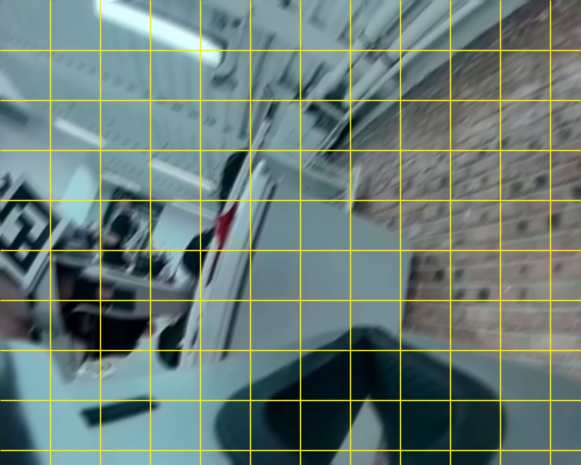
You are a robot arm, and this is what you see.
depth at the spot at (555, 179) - 331 millimeters
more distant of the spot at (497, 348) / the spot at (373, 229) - the spot at (373, 229)
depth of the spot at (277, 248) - 587 millimeters
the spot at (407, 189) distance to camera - 940 millimeters
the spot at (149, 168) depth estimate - 4580 millimeters
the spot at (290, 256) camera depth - 594 millimeters
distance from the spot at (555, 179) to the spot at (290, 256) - 710 millimeters
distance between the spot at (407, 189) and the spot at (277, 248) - 690 millimeters
